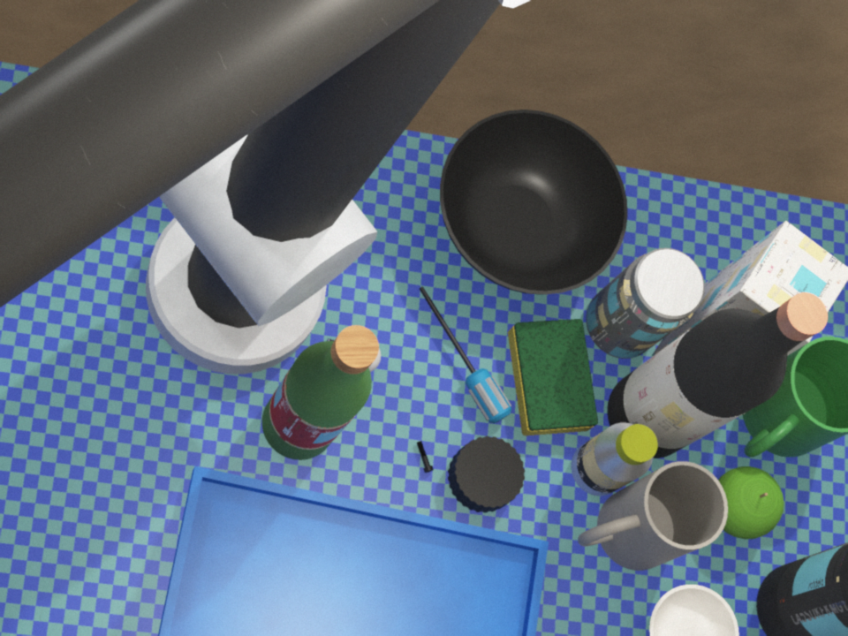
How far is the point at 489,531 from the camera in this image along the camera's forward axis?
4.570 feet

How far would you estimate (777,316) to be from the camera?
1204mm

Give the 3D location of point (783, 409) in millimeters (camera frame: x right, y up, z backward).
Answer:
(294, -75, -1423)

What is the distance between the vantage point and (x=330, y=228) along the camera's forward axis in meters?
1.198

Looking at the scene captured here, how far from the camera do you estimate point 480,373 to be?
1423mm

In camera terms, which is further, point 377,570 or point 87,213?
point 377,570

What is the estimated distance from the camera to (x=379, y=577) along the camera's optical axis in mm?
1375

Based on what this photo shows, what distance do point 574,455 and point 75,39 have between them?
2.285ft

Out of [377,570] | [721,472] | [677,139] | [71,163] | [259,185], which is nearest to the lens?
[71,163]

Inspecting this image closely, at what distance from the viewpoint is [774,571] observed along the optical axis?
145.0 cm

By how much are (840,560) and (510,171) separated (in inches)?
16.98

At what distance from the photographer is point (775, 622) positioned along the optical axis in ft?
4.651

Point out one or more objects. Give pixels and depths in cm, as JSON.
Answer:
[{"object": "jar", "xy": [645, 303], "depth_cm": 137.0}, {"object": "bottle", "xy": [321, 394], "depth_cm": 123.8}]

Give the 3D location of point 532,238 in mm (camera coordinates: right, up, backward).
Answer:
(92, 67, -1488)

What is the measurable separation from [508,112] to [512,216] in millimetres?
91

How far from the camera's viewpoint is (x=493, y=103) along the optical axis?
6.016 feet

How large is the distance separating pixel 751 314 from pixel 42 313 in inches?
21.57

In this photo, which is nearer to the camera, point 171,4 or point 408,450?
point 171,4
